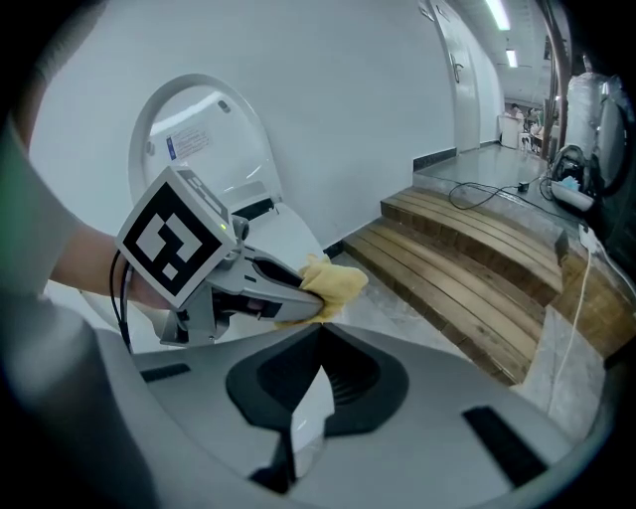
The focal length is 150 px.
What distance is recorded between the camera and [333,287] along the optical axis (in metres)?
0.163

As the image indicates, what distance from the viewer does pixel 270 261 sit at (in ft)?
0.569

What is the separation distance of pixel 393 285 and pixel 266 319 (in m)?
0.606

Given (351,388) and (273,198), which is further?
(273,198)

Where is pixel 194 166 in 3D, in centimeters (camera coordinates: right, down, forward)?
(-37.2, -25.1, 32.3)

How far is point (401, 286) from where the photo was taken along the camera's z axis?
554 mm

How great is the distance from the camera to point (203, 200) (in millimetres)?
78

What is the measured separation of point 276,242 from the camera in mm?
340

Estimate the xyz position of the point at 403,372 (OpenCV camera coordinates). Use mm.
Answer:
(34, 49, 47)

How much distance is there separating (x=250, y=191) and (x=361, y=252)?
566 mm

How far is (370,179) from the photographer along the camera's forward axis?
770 millimetres

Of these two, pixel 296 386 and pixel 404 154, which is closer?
pixel 296 386

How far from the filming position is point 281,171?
1.816 feet

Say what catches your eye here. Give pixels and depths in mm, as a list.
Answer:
- cloth (334, 286): 163 mm

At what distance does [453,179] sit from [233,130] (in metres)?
1.143

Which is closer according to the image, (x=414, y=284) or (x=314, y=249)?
(x=314, y=249)

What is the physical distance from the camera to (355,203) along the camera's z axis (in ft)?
2.624

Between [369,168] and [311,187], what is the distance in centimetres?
35.5
